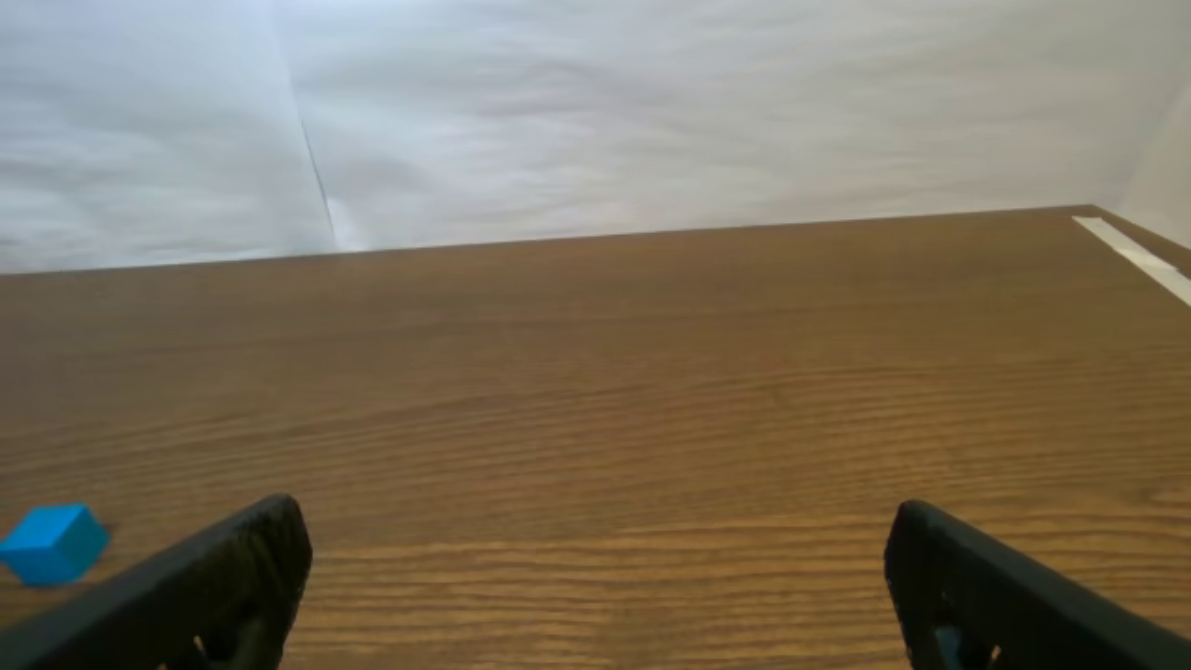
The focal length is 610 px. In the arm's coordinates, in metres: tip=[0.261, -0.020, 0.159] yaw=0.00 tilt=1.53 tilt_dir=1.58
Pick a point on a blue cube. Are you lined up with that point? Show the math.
Blue cube: pixel (53, 542)
Spot straight below the gripper: below the image
Gap right in the image: about -0.269 m
Gap up in the image: about 0.126 m
Image right, in the arm's axes = (cos(yaw), sin(yaw)) = (cos(0.00), sin(0.00)) = (1.000, 0.000)
Image up, in the arm's axes = (-sin(yaw), cos(yaw)) = (0.000, 1.000)
Move = gap right * image right + gap up * image up = -0.269 * (1.000, 0.000) + 0.126 * (0.000, 1.000) = (-0.269, 0.126) m
Goal = tip + move = (0.261, -0.020) + (-0.269, 0.126) = (-0.008, 0.106) m
Distance to move = sqrt((-0.269)^2 + 0.126^2) = 0.297 m
Lined up (within 0.02 m)? 0.297 >= 0.02, so no
